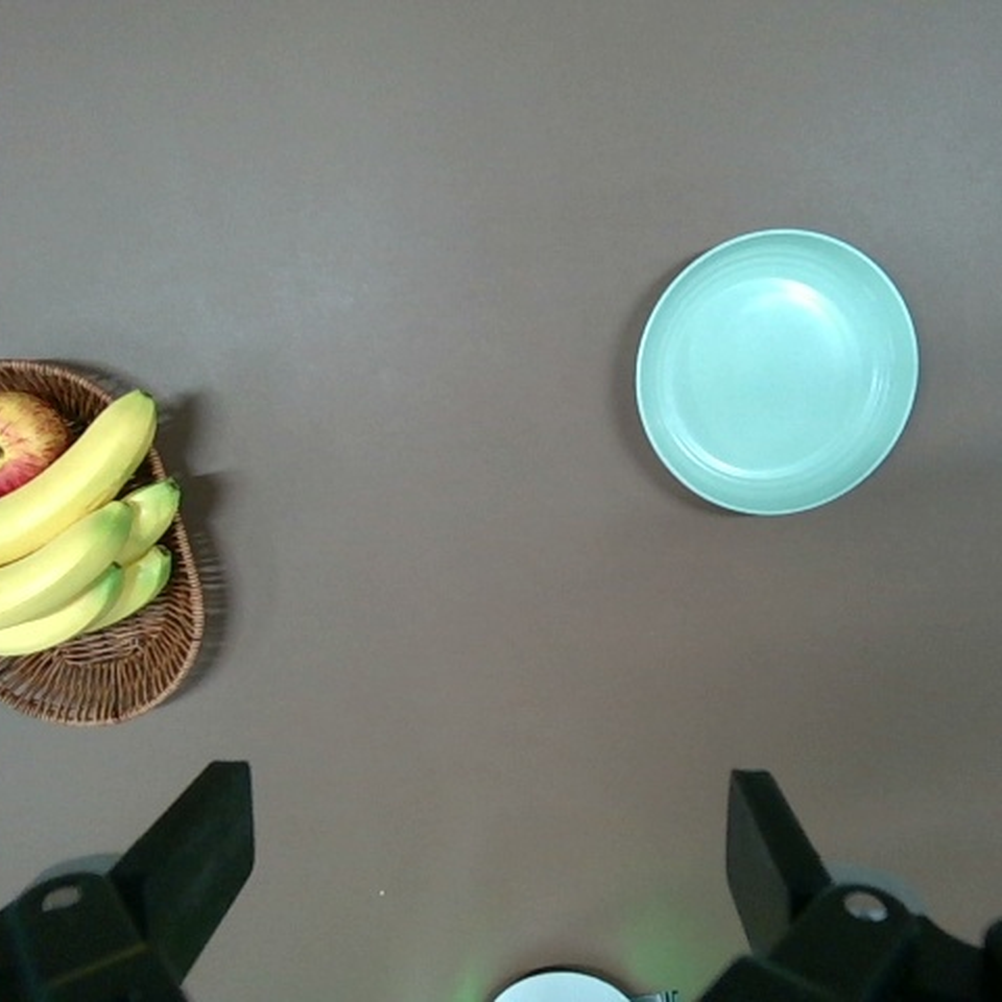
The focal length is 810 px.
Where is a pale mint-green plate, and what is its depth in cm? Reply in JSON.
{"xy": [777, 374], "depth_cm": 58.8}
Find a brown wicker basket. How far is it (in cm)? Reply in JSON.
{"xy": [101, 669], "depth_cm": 63.1}
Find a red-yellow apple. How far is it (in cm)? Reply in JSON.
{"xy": [1, 439], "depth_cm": 53.8}
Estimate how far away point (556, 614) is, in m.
0.63
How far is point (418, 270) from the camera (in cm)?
57.8
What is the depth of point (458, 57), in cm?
54.9
